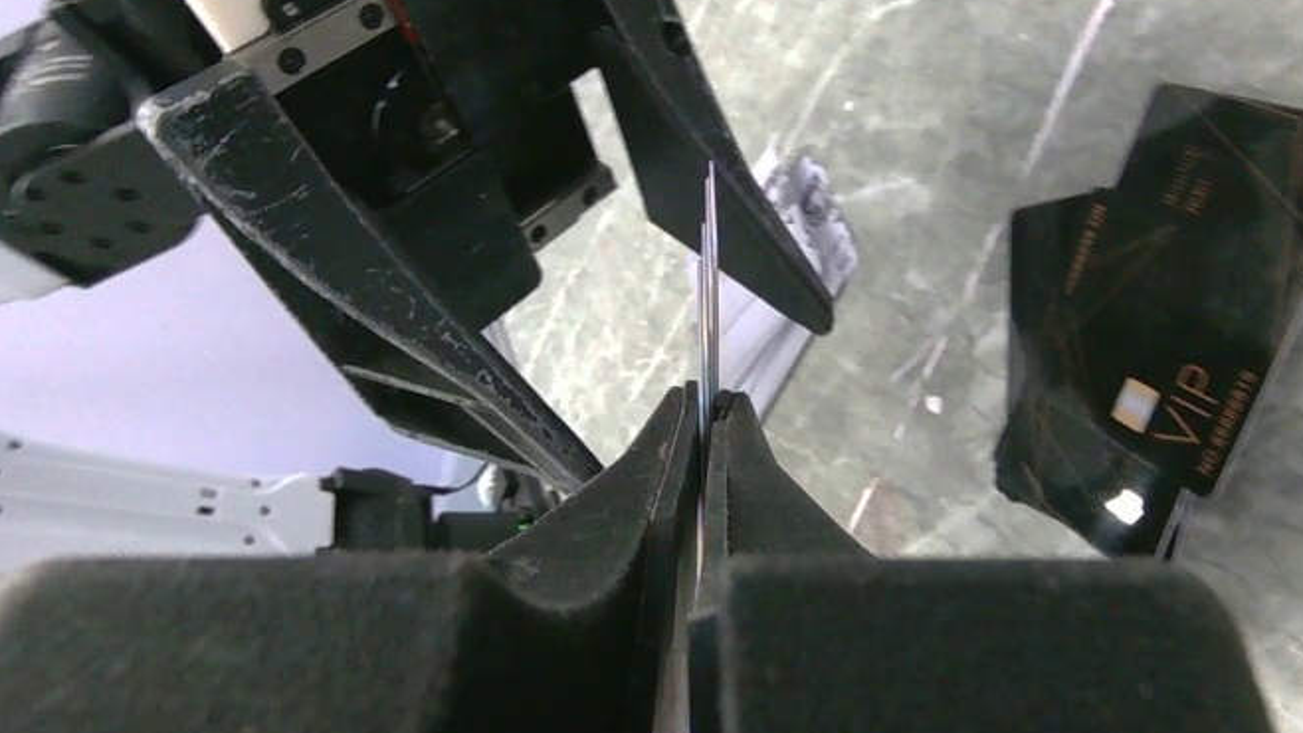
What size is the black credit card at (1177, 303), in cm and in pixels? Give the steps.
Actual span ~ 8.4 cm
Opposite edges: (1112, 436), (1274, 105)
Apparent span = sqrt((1274 - 1112)**2 + (436 - 105)**2) = 369 px
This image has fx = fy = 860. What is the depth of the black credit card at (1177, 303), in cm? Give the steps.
Depth = focal length * actual span / apparent span = 860 * 8.4 / 369 = 19.6 cm
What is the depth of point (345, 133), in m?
0.196
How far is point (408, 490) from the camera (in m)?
0.550
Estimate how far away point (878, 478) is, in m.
0.297
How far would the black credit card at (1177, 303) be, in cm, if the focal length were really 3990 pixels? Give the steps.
Depth = focal length * actual span / apparent span = 3990 * 8.4 / 369 = 90.8 cm
